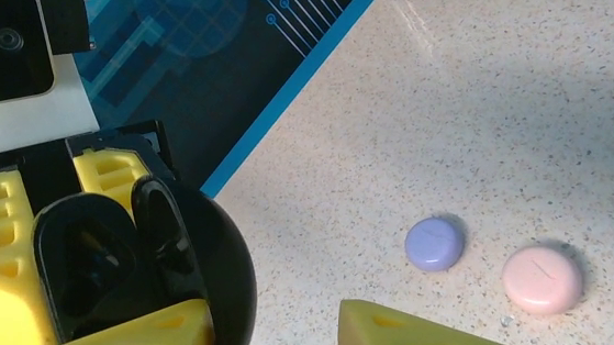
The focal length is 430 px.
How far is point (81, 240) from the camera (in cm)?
9.8
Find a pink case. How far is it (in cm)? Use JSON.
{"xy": [542, 279], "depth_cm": 29.6}
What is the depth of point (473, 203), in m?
0.386
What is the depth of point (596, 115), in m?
0.358
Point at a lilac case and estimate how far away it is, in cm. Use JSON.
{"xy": [434, 244], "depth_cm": 36.7}
